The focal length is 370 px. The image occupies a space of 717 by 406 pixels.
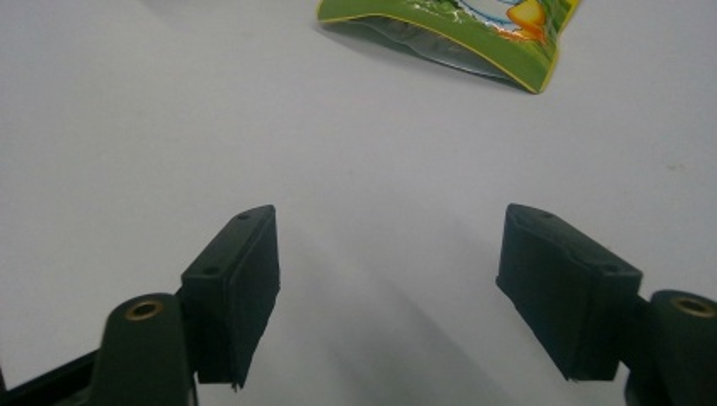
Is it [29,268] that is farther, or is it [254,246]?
[29,268]

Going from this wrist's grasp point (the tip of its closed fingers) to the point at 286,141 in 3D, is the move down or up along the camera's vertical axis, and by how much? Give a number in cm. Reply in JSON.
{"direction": "up", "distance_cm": 3.9}

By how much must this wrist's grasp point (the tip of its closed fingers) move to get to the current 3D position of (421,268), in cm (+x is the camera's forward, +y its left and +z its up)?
(2.7, -1.6, -1.6)

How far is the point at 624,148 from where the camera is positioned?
17.4 centimetres

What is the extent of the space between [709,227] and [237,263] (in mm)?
184

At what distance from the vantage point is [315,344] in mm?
124

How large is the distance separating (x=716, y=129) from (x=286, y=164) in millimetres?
212

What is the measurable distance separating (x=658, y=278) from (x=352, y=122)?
0.470 ft

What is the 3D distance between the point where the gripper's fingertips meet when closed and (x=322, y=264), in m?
0.039

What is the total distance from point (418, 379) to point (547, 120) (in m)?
0.142

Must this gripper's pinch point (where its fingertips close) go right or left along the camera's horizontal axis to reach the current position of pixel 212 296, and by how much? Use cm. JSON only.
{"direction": "left", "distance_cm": 3.5}

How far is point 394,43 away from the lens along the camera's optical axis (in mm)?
228

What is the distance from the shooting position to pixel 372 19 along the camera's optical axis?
0.218 metres

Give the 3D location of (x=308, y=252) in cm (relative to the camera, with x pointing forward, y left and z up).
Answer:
(14.4, 1.9, -1.9)

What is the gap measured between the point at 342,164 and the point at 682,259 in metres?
0.141

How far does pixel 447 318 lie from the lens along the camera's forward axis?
0.420 feet

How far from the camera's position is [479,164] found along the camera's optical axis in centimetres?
16.9

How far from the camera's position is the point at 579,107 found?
191mm

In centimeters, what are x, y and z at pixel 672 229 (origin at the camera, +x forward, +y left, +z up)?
(14.8, -12.8, -1.0)

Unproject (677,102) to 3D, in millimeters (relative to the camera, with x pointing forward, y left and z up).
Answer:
(193, -170, 54)

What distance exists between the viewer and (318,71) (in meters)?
0.212

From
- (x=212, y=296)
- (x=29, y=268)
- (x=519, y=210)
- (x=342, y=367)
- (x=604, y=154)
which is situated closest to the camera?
(x=212, y=296)

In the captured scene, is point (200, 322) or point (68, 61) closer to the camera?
point (200, 322)

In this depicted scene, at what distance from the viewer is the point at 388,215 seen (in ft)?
0.504

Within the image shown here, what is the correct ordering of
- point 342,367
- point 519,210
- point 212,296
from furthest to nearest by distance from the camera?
point 342,367
point 519,210
point 212,296

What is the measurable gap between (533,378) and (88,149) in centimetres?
21.5
